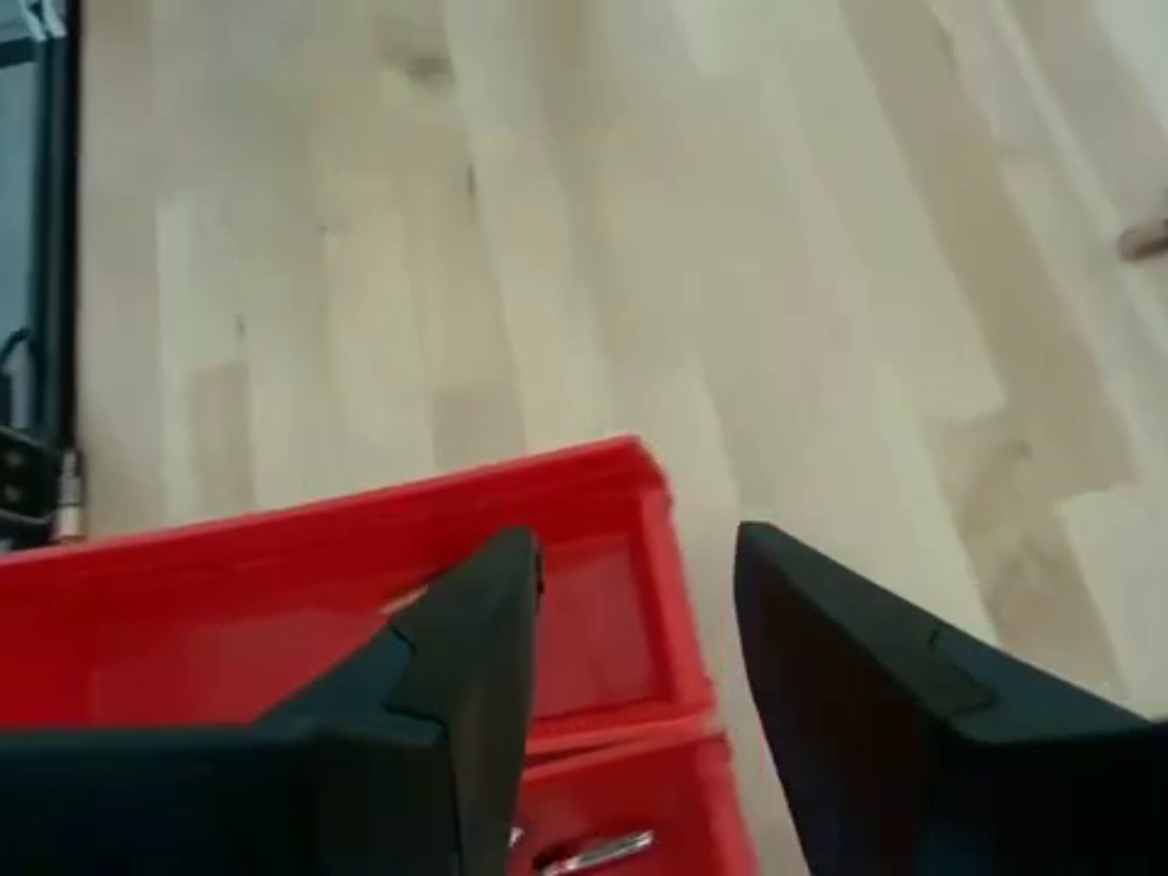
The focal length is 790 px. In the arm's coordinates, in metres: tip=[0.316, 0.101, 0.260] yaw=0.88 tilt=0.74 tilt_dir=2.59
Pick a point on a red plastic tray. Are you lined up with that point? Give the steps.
Red plastic tray: pixel (161, 629)
Going straight down, the gripper lands at: (656, 687)
Offset right in the image ≈ -0.234 m
Offset up in the image ≈ 0.026 m
Image right, in the arm's axes = (cos(yaw), sin(yaw)) = (cos(0.88), sin(0.88)) = (0.637, 0.771)
Image up, in the arm's axes = (-sin(yaw), cos(yaw)) = (-0.771, 0.637)
Move = offset right * image right + offset up * image up = -0.234 * (0.637, 0.771) + 0.026 * (-0.771, 0.637) = (-0.169, -0.164) m
Goal = tip + move = (0.316, 0.101) + (-0.169, -0.164) = (0.147, -0.063) m
Length of the move = sqrt((-0.169)^2 + (-0.164)^2) = 0.235 m
Lined up (within 0.02 m)? 0.235 >= 0.02, so no
